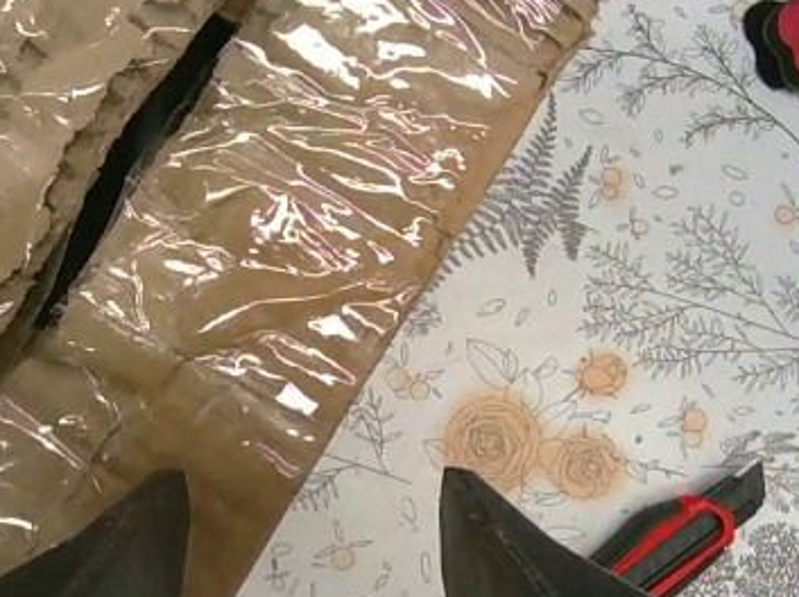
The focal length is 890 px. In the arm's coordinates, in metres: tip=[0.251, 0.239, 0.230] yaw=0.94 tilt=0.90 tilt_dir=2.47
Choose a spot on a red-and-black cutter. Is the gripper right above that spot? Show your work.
Red-and-black cutter: at (666, 546)
Where the gripper would land: (313, 489)
Error right in the image ≈ 0.152 m
Error up in the image ≈ -0.042 m
Image right, in the arm's axes = (cos(yaw), sin(yaw)) = (cos(0.94), sin(0.94)) = (0.590, 0.808)
Image up, in the arm's axes = (-sin(yaw), cos(yaw)) = (-0.808, 0.590)
Move = error right × image right + error up × image up = 0.152 × (0.590, 0.808) + (-0.042) × (-0.808, 0.590) = (0.124, 0.098) m
Goal = tip + move = (0.251, 0.239) + (0.124, 0.098) = (0.375, 0.337) m
Length of the move = √(0.124² + 0.098²) = 0.158 m
Lined up (within 0.02 m)? 0.158 ≥ 0.02, so no
